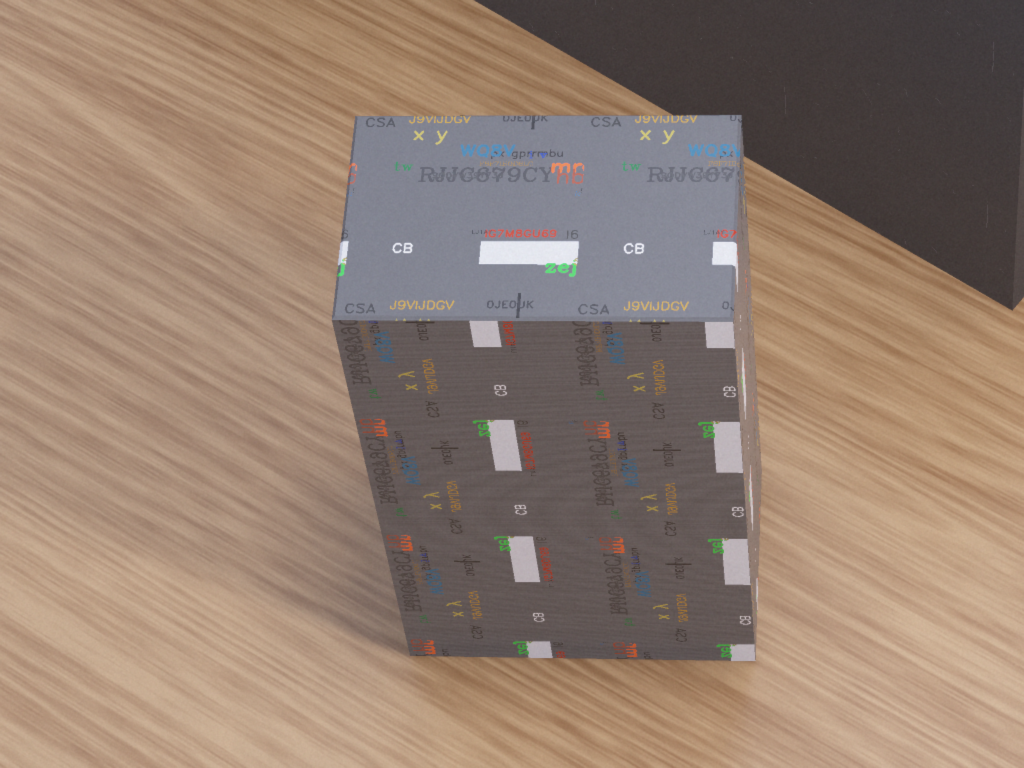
what's the real distance the box at (557, 381) to the surface at (534, 670) 14.1 centimeters
What's the depth to the surface at (256, 189)? 106.8 centimeters
Along the viewing direction, how far away is the box at (557, 381)? 85.1 centimeters
What's the z-distance of the surface at (534, 670) from the camera? 96.7 centimeters
Which is at a greater distance from the camera, the surface at (512, 334) or the surface at (341, 389)? the surface at (341, 389)
What's the distance from my viewpoint to the surface at (425, 704)? 96.4 centimeters
i need the depth for the surface at (594, 554) 91.9 centimeters
Estimate how far from the lens the surface at (386, 285) is. 83.9 centimeters
